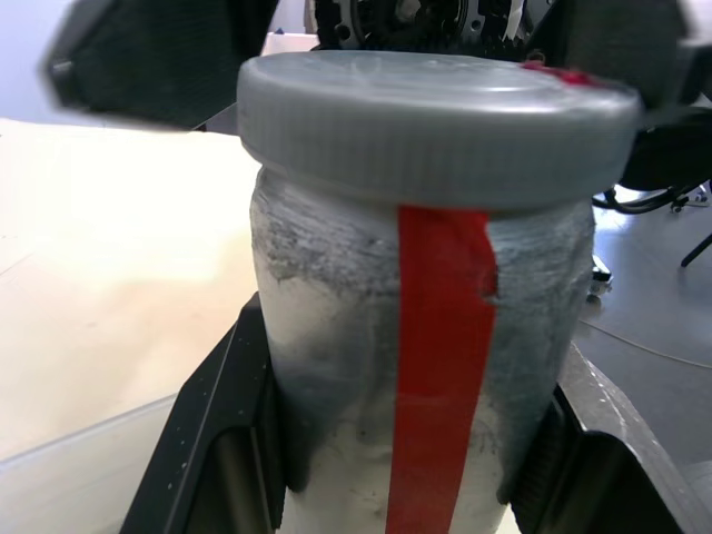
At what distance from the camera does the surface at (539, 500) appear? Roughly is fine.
Close to 6cm.

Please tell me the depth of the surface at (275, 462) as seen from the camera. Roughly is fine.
Maybe 7cm.

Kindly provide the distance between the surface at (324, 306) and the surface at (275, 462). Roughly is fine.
roughly 3cm

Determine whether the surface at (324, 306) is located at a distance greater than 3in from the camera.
No.

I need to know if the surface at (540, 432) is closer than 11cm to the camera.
Yes.

